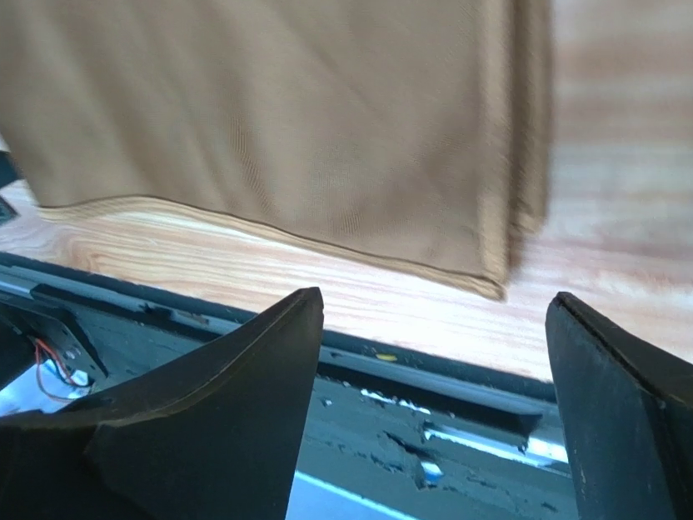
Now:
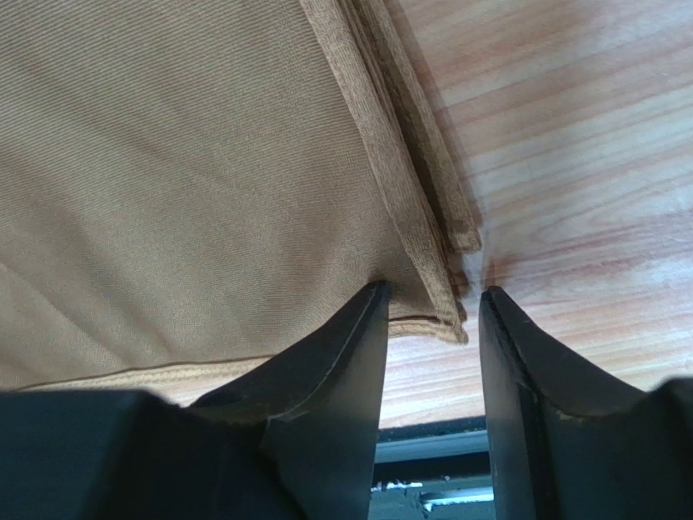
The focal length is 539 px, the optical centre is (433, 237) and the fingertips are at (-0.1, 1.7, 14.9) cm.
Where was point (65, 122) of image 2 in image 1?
[269, 10]
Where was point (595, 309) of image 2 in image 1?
[629, 312]
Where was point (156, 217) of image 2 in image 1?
[302, 107]
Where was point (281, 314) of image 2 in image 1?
[364, 221]
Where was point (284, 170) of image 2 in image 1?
[415, 112]
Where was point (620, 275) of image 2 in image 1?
[660, 289]
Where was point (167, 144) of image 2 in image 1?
[336, 56]
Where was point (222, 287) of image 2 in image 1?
[328, 180]
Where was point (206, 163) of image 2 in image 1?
[359, 83]
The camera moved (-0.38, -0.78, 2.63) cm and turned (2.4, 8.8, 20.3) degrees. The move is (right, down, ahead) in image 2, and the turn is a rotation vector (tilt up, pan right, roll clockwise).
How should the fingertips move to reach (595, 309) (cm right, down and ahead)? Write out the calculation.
Same point in image 1: (629, 312)
Lens distortion: small
With the camera's turn undone = (629, 312) rotated by (-2.4, -8.8, -20.3) degrees = (559, 275)
Shift in x = 559 - 595 = -36 px
Pixels from centre = 559 - 433 = 126 px
Depth = (focal length * move right - pixels from centre * move ahead) / shift = (539 * (-0.38) - 126 * 2.63) / (-36) = (-204.82 - 331.38) / (-36) = -536.2 / (-36) = 14.9 cm
Right of the camera = (x - centre x) * depth / focal length = (595 - 433) * 14.9 / 539 = 4.5 cm
Down from the camera = (y - centre y) * depth / focal length = (309 - 237) * 14.9 / 539 = 2.0 cm
From the fingertips = (right, down, depth) - fingertips = (4.5, 2.0, 14.9) - (-0.1, 1.7, 14.9) = (4.6, 0.3, 0.0) cm
Between the fingers? maybe
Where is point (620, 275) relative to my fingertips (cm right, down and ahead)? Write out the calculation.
Same point in image 1: (660, 289)
Lens distortion: small
With the camera's turn undone = (660, 289) rotated by (-2.4, -8.8, -20.3) degrees = (577, 244)
Shift in x = 577 - 620 = -43 px
Pixels from centre = 577 - 433 = 144 px
Depth = (focal length * move right - pixels from centre * move ahead) / shift = (539 * (-0.38) - 144 * 2.63) / (-43) = (-204.82 - 378.72) / (-43) = -583.54 / (-43) = 13.6 cm
Right of the camera = (x - centre x) * depth / focal length = (620 - 433) * 13.6 / 539 = 4.7 cm
Down from the camera = (y - centre y) * depth / focal length = (275 - 237) * 13.6 / 539 = 1.0 cm
From the fingertips = (right, down, depth) - fingertips = (4.7, 1.0, 13.6) - (-0.1, 1.7, 14.9) = (4.8, -0.7, -1.3) cm
Between the fingers? maybe
